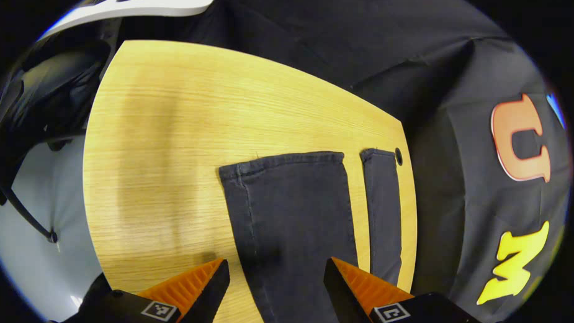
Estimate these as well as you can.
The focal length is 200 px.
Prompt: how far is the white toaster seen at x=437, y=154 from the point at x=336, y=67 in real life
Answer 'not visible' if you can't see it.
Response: not visible

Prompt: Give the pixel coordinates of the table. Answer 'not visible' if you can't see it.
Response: x=165, y=144

